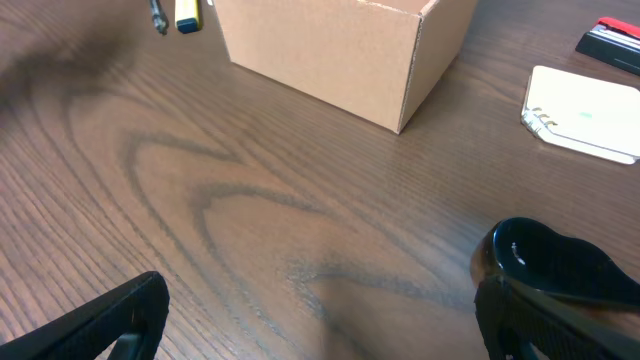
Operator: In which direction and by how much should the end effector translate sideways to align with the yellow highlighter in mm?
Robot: left: 156 mm
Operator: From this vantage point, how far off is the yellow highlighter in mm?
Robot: 370 mm
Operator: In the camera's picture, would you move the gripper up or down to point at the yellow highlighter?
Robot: up
